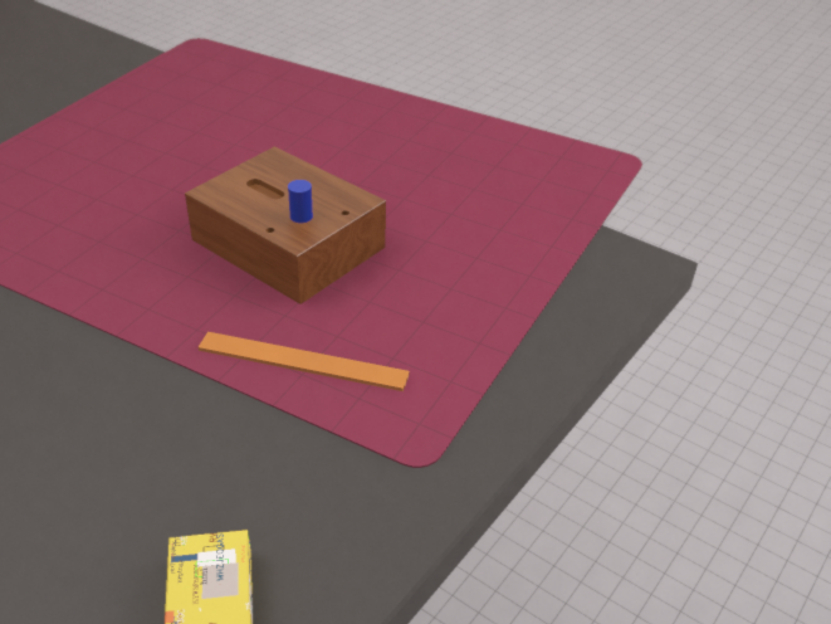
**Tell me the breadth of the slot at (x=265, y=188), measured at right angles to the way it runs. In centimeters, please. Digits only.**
1.2

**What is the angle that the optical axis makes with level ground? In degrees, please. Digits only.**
40

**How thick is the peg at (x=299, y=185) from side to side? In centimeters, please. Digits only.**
1.6

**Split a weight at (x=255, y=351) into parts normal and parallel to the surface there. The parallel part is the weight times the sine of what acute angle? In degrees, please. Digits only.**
2

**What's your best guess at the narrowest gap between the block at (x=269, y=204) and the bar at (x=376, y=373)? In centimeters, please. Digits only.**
4.8

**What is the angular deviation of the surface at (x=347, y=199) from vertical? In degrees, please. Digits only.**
90

